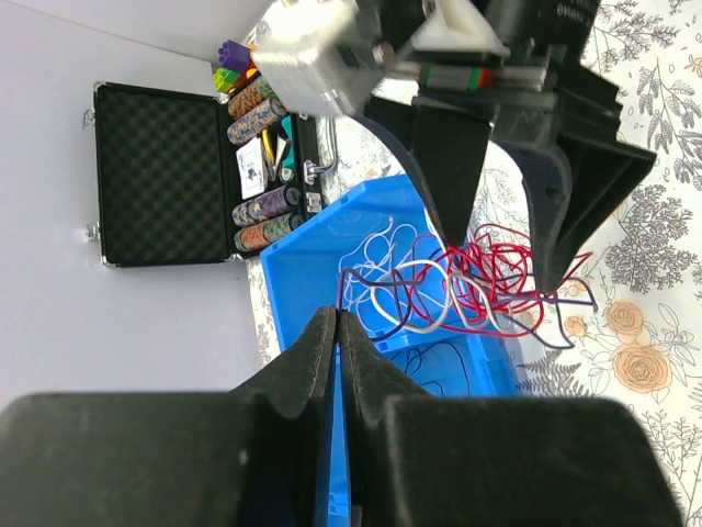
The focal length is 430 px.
1. Which is closer to where the photo was taken from, the spot at <509, 275> or the spot at <106, 94>?
spot at <509, 275>
2. Ranking the spot at <319, 98> and the spot at <153, 156> by distance from the camera, which comes out farther?
spot at <153, 156>
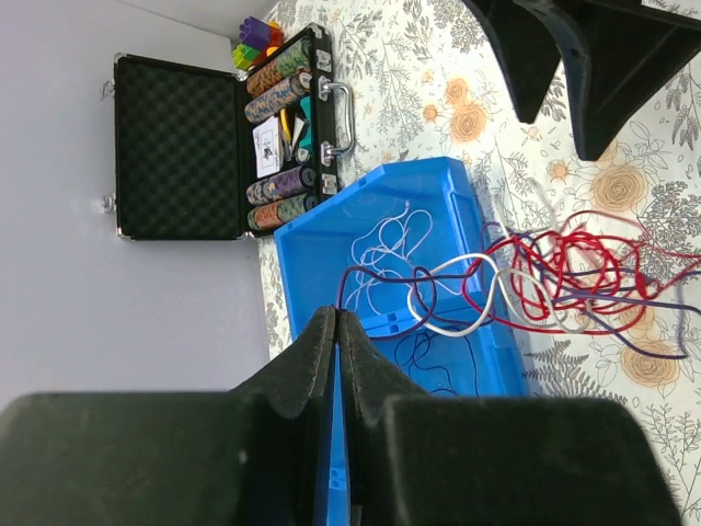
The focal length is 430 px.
3. Which is closer to where the photo was taken from, the spot at <20, 65> or the spot at <457, 362>?
spot at <457, 362>
4. Ranking the spot at <37, 290> and the spot at <662, 223> by distance from the camera, which comes out farther?
spot at <37, 290>
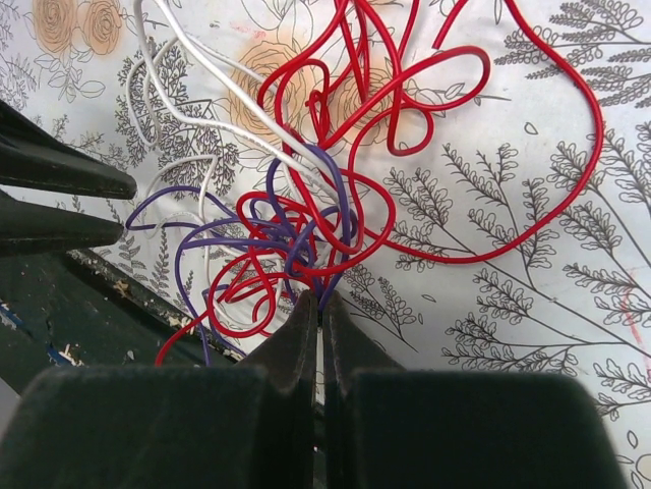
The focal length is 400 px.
5. Which is closer to where the photo was taken from, the spot at <606, 82> or the spot at <410, 52>?
spot at <606, 82>
6. Ranking the spot at <609, 309> and the spot at <341, 348> by distance from the camera, which comes out farther?
spot at <609, 309>
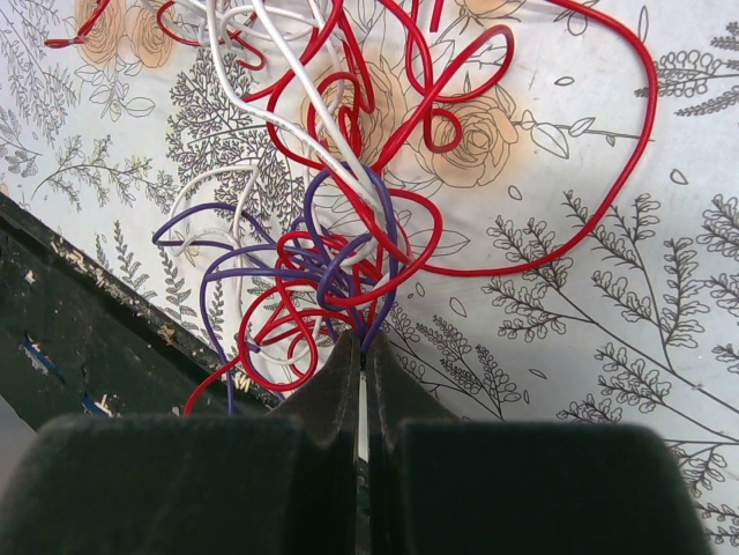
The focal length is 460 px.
7. Which is closer to where the photo was taken from, the spot at <393, 417> or the spot at <634, 152>?
spot at <393, 417>
8. Ranking the spot at <119, 364> and the spot at <417, 83> by distance from the camera, which comes out farther?
spot at <119, 364>
